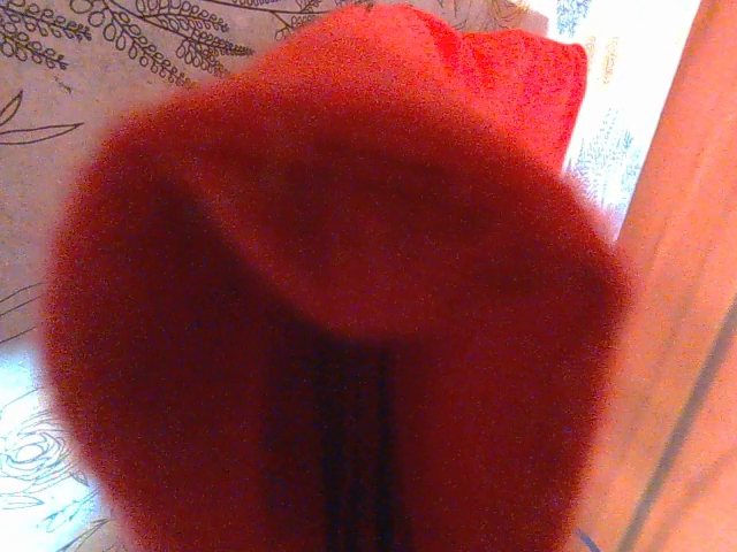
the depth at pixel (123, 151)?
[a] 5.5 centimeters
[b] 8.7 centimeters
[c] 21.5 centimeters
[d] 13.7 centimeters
b
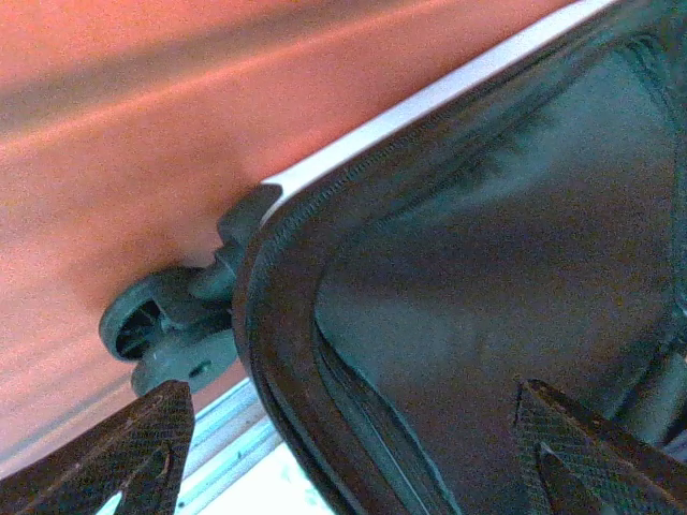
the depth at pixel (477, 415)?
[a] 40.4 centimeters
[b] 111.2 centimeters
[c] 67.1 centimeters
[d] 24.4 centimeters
d
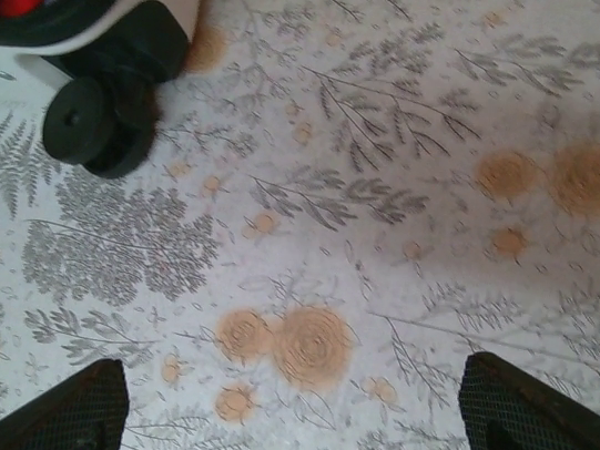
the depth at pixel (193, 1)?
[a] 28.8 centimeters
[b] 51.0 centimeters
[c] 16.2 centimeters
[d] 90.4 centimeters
a
